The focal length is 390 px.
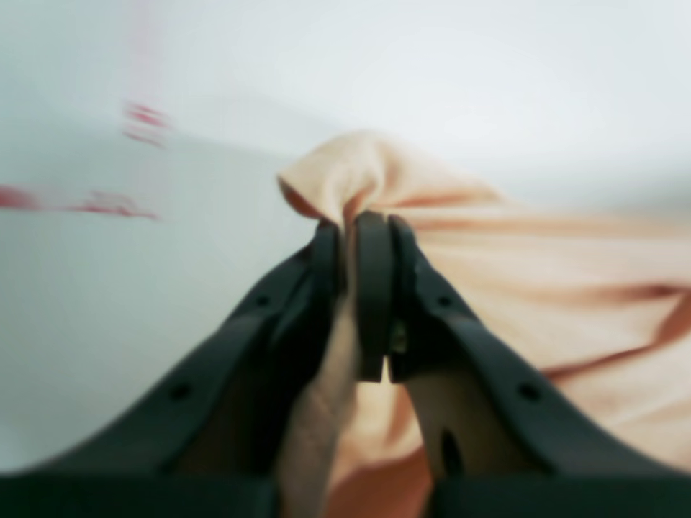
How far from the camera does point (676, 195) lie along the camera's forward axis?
178 millimetres

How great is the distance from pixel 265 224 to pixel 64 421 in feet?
0.351

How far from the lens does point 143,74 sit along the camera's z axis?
0.537ft

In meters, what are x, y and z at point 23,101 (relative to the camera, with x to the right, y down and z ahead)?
(-0.127, -0.062, 0.158)

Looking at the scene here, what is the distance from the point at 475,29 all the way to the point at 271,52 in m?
0.095

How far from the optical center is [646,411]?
165mm

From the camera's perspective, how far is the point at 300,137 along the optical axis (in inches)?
6.62

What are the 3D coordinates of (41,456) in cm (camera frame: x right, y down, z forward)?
(-11.5, 7.5, 14.9)

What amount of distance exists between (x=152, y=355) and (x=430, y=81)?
166mm

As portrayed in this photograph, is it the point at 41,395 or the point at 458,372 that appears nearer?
the point at 458,372

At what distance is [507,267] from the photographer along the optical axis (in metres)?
0.163

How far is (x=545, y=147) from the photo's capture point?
0.180m

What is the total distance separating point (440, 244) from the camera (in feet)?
0.522

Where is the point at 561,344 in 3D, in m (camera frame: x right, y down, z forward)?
(0.093, 0.037, 0.165)

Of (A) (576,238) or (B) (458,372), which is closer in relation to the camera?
(B) (458,372)

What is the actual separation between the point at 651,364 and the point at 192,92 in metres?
0.229

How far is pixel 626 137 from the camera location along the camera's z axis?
0.185m

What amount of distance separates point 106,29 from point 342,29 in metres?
0.098

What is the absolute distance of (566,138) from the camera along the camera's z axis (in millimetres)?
182

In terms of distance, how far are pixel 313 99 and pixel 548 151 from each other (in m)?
0.111

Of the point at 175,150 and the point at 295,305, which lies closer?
the point at 295,305
